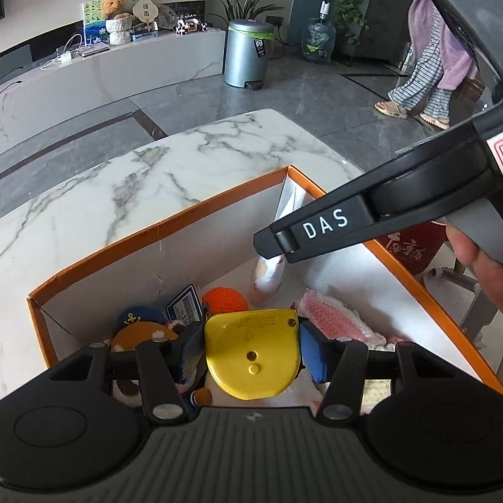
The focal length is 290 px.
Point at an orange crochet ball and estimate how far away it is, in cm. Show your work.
Location: (225, 301)
Opposite edges: (202, 303), (244, 297)
Size in pixels = √((244 − 202)² + (303 − 297)²) = 42 px
True size ≈ 3.4 cm
Distance from the camera = focal length × true size / size in pixels = 290 × 3.4 / 42 = 23.5 cm
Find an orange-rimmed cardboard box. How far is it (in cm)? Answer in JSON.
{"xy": [160, 231], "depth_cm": 17.1}
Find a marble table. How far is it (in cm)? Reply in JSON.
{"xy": [97, 185], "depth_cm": 33.0}
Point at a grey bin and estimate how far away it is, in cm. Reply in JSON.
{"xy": [248, 52], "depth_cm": 117.9}
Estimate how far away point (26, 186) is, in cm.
82.8
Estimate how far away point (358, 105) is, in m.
1.448
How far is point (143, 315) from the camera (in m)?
0.199
